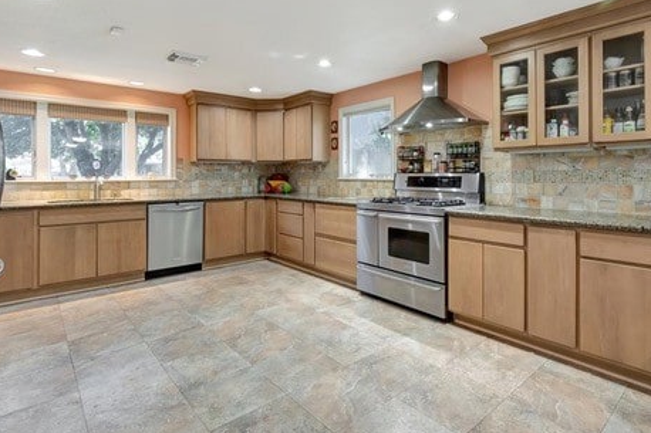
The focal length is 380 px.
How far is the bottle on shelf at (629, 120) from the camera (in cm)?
248.7
